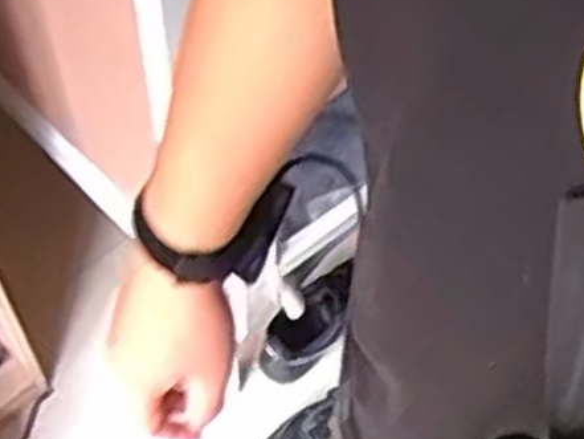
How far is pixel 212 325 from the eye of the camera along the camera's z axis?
627 mm

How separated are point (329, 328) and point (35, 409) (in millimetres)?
465

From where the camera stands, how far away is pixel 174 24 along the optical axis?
0.79 metres

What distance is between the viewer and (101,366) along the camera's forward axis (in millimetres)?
1645

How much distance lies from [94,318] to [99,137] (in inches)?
17.43

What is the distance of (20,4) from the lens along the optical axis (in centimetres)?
118.3

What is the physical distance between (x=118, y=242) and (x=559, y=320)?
5.037 ft

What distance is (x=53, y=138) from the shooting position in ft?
4.43

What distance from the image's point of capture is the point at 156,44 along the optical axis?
815 millimetres

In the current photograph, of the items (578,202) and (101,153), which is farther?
(101,153)

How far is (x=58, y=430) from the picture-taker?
1573 millimetres

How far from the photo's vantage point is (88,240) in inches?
67.67

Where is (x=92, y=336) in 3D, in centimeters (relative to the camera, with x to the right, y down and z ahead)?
(-32.2, 18.8, 167.1)

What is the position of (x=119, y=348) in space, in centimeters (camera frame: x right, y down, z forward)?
(-11.0, 8.2, 66.2)

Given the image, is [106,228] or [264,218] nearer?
[264,218]

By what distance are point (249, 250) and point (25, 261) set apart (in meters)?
1.04

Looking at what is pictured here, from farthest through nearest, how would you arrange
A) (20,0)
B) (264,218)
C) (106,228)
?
(106,228), (20,0), (264,218)

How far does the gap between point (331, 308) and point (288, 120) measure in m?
1.03

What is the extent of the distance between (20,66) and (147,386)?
0.78 m

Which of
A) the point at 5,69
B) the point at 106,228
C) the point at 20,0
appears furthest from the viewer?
the point at 106,228

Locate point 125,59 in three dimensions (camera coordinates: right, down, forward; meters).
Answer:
(-0.178, -0.171, 1.103)

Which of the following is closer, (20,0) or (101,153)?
(20,0)

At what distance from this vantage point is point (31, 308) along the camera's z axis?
5.274 feet
